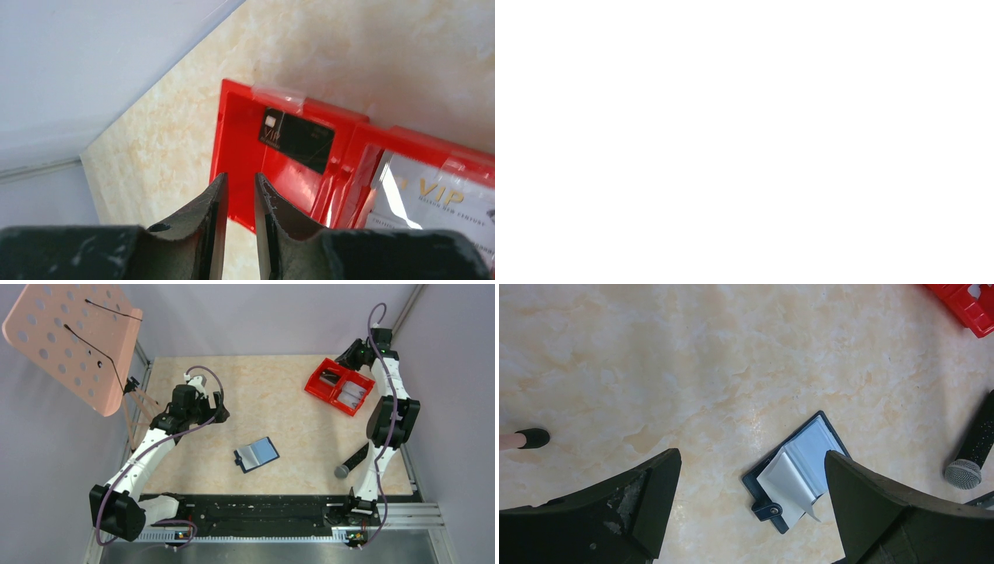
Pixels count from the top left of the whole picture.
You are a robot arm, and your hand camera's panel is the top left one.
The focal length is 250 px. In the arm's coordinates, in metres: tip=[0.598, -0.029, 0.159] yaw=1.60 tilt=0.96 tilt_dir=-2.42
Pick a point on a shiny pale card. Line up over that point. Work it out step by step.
Shiny pale card: at (433, 204)
Where the gripper would land: (324, 148)
Offset right in the image ~ 0.085 m
Offset up in the image ~ -0.031 m
Image right, in the arm's axes = (cos(yaw), sin(yaw)) = (cos(1.60), sin(1.60)) = (-0.029, 1.000)
Image up, in the arm's axes = (-sin(yaw), cos(yaw)) = (-1.000, -0.029)
Move = offset right * image right + offset up * image up = 0.085 * (-0.029, 1.000) + (-0.031) * (-1.000, -0.029) = (0.029, 0.086) m
New position = tip + move = (0.598, -0.029) + (0.029, 0.086) = (0.627, 0.057) m
Length of the move = sqrt(0.029**2 + 0.086**2) = 0.091 m
Lined up before moving (within 0.02 m)? 0.091 >= 0.02, so no
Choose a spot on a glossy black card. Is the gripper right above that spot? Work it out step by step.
Glossy black card: at (297, 140)
Where the gripper would land: (324, 148)
Offset right in the image ~ -0.029 m
Offset up in the image ~ 0.005 m
Image right, in the arm's axes = (cos(yaw), sin(yaw)) = (cos(1.60), sin(1.60)) = (-0.029, 1.000)
Image up, in the arm's axes = (-sin(yaw), cos(yaw)) = (-1.000, -0.029)
Move = offset right * image right + offset up * image up = -0.029 * (-0.029, 1.000) + 0.005 * (-1.000, -0.029) = (-0.004, -0.029) m
New position = tip + move = (0.598, -0.029) + (-0.004, -0.029) = (0.594, -0.058) m
Length of the move = sqrt((-0.004)**2 + (-0.029)**2) = 0.029 m
Lined up (within 0.02 m)? 0.029 >= 0.02, so no
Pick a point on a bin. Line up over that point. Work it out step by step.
Bin: at (245, 151)
Where the gripper would land: (324, 148)
Offset right in the image ~ -0.078 m
Offset up in the image ~ -0.013 m
Image right, in the arm's axes = (cos(yaw), sin(yaw)) = (cos(1.60), sin(1.60)) = (-0.029, 1.000)
Image up, in the arm's axes = (-sin(yaw), cos(yaw)) = (-1.000, -0.029)
Move = offset right * image right + offset up * image up = -0.078 * (-0.029, 1.000) + (-0.013) * (-1.000, -0.029) = (0.015, -0.078) m
New position = tip + move = (0.598, -0.029) + (0.015, -0.078) = (0.613, -0.107) m
Length of the move = sqrt(0.015**2 + (-0.078)**2) = 0.079 m
Lined up before moving (within 0.02 m)? 0.079 >= 0.02, so no
